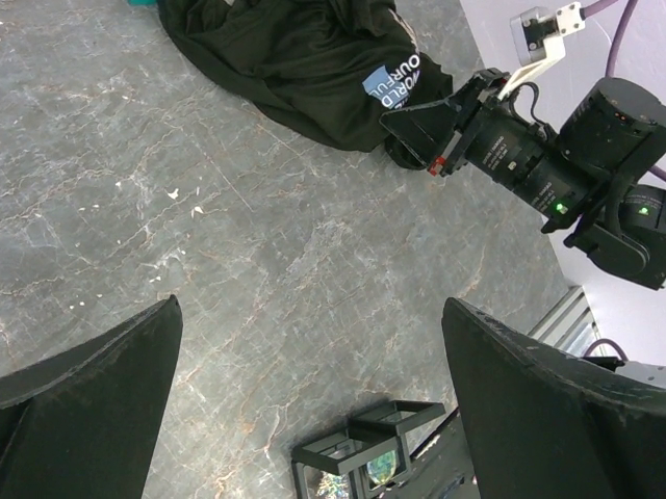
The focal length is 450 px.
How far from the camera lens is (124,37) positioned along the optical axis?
388 millimetres

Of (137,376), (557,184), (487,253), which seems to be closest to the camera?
(137,376)

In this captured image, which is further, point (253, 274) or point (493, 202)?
point (493, 202)

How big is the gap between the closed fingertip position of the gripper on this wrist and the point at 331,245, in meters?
0.338

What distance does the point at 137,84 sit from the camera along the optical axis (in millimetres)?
388

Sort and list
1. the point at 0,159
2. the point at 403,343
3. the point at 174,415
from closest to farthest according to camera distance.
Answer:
the point at 0,159
the point at 174,415
the point at 403,343

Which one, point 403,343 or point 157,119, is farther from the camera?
point 403,343

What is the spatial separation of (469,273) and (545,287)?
0.673 ft

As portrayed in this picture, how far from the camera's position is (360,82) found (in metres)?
0.484

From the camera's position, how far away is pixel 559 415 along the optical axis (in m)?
0.079

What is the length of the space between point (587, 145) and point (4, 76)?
447 mm

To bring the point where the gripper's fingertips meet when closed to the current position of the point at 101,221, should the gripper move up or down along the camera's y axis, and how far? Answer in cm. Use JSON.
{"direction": "up", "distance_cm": 4.1}

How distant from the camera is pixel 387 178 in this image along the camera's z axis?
0.563 meters

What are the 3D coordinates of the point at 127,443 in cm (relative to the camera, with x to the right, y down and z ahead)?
(-4.8, 4.5, 10.3)

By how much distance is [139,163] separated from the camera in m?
0.375

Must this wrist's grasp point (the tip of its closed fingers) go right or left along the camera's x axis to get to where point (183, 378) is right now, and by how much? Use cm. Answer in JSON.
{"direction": "left", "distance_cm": 11.6}

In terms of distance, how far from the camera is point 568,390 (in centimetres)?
7.7

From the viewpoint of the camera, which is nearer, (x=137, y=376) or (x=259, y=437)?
(x=137, y=376)

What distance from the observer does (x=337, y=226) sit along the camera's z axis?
49.7 cm

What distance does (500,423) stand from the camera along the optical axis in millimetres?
104

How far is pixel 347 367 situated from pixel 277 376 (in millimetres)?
85

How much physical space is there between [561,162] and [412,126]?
141 millimetres

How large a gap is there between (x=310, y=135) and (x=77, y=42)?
23.1 centimetres

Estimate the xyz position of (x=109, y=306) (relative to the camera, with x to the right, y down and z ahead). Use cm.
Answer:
(-17.1, 4.3, 33.7)

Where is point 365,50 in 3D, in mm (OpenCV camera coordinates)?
(35, -213, 482)

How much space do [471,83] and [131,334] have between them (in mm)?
378

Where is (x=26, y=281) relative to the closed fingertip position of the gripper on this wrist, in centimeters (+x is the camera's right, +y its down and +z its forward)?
(-21.1, 0.3, 16.1)
